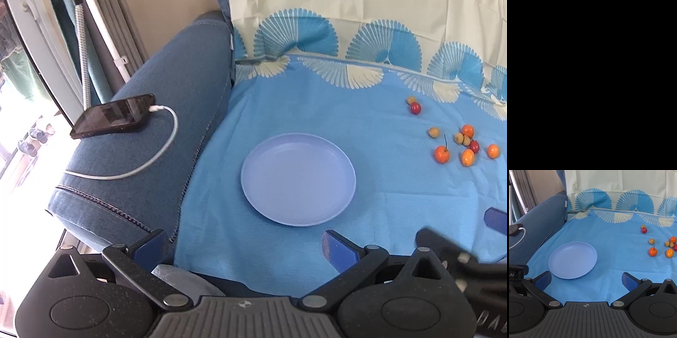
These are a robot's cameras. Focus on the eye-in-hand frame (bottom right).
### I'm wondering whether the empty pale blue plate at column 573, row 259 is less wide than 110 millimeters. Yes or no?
no

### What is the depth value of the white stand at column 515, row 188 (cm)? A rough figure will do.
63 centimeters

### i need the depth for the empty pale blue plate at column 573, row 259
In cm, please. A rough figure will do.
43 centimeters

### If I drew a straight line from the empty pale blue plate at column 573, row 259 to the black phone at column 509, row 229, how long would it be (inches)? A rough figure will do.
13 inches

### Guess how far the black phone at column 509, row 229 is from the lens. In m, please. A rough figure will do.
0.39 meters

